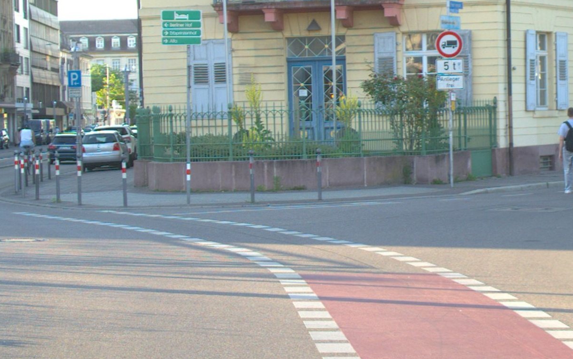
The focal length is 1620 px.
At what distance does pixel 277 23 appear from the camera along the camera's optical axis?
4156cm

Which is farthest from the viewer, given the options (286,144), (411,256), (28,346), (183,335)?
(286,144)

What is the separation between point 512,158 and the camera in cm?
3973

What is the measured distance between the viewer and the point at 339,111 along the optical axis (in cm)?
4133

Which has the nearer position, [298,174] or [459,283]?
[459,283]

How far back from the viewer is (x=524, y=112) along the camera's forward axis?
40.1 metres

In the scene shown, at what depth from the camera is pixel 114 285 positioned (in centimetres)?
1657

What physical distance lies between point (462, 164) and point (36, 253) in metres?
18.5

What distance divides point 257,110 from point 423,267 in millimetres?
23280

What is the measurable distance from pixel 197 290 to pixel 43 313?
2.58 metres

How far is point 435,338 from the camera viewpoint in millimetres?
12767

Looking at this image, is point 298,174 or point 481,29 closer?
point 298,174

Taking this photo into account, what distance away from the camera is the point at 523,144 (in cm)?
4019

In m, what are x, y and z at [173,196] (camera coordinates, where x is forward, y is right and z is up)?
(35.84, -2.49, -0.38)

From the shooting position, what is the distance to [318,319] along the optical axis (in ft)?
45.6

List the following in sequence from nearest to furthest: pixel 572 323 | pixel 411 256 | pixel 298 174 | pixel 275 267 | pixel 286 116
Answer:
pixel 572 323 → pixel 275 267 → pixel 411 256 → pixel 298 174 → pixel 286 116

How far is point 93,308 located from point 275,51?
27564 mm

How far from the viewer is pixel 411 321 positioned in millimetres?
13806

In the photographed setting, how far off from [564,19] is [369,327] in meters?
30.1

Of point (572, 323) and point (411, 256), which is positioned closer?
point (572, 323)

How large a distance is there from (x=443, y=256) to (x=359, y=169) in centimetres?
1481

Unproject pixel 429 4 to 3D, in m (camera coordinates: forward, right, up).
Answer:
(40.28, 3.56, 4.31)

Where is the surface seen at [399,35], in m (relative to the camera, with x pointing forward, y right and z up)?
(40.62, 2.83, 3.58)
